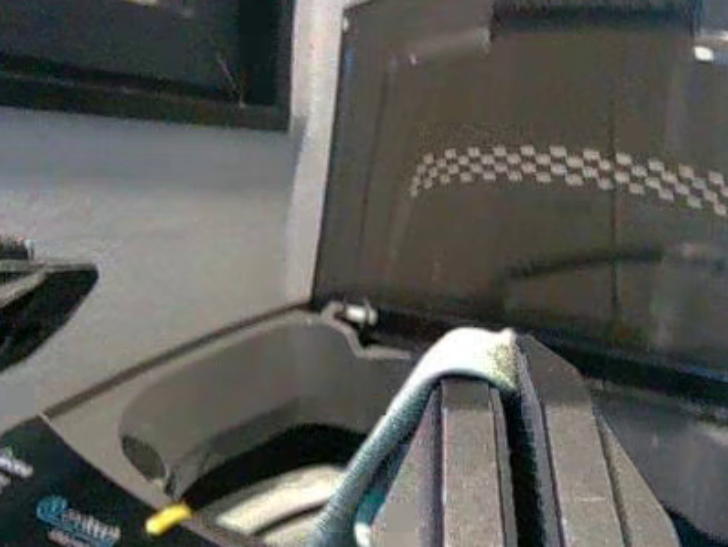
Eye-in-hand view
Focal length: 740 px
**Tell me how far into the scene point (571, 449) sits, measured from the camera. Give it in centimeters. Digits only.**
8.0

**By how much does the camera's distance to point (641, 114) exceed its distance to point (456, 450)? Give it in centimeters. Digits only.**
42.5

**camera to point (24, 278) distance pls
Give it in centimeters. Digits only.**
19.4

**Point (591, 231) — depth? Give it in centimeters. Digits only.**
53.1

